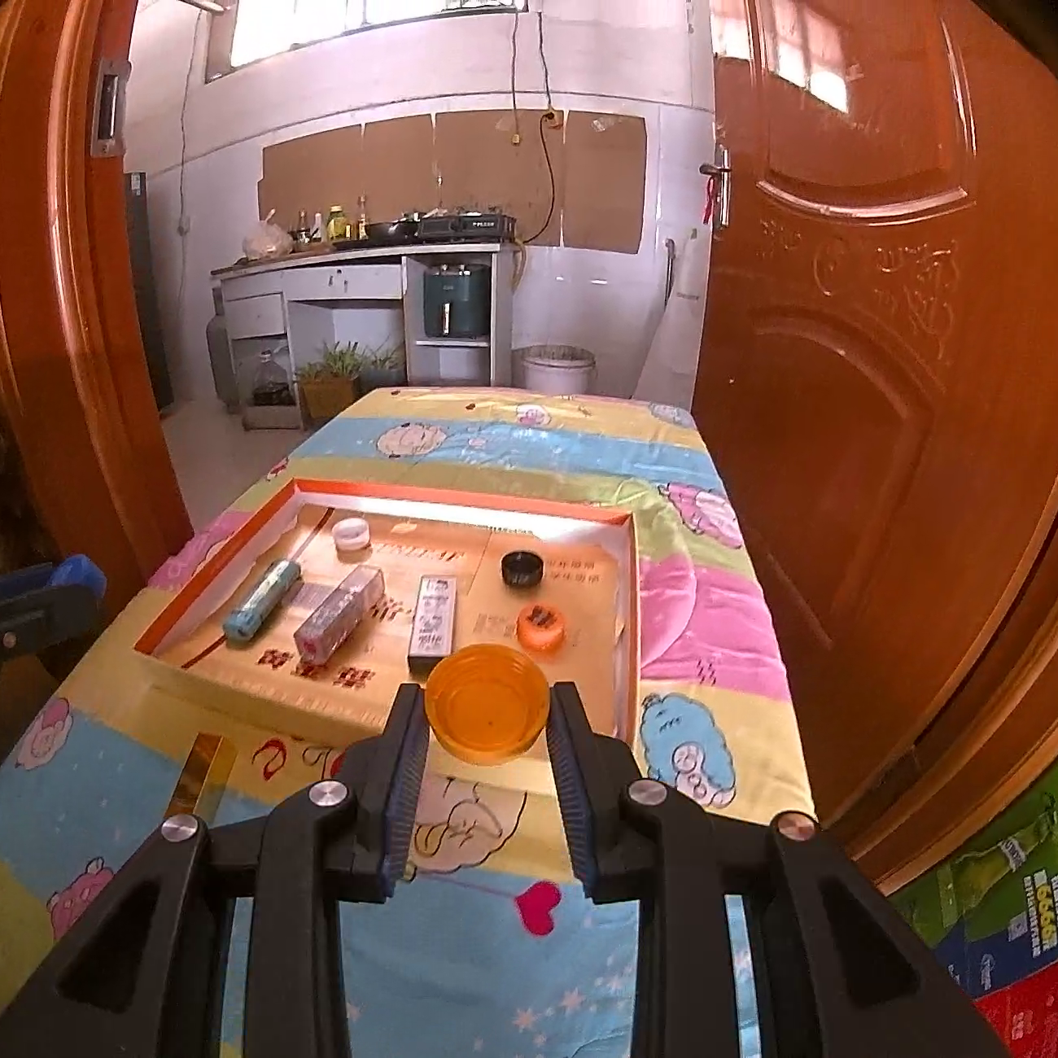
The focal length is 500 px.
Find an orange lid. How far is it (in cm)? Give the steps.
Pixel: (487, 696)
Edges: (486, 644), (486, 764)
Span in the image = 764 - 644 = 120 px
True span ≈ 3.0 cm
Distance = focal length × true span / span in the image = 500 × 3.0 / 120 = 12.5 cm
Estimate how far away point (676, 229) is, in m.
1.642
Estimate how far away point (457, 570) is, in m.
0.368
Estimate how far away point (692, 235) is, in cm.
164.0
